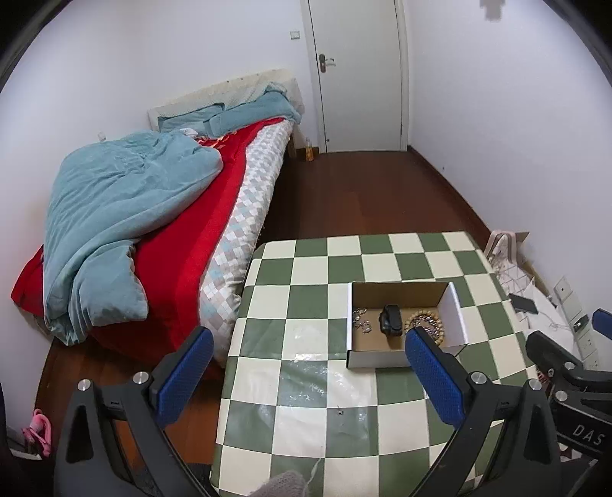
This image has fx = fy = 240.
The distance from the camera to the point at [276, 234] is 135.8 centimetres.
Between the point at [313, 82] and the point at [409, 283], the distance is 218.3 centimetres.
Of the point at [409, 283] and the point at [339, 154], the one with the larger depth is the point at [339, 154].
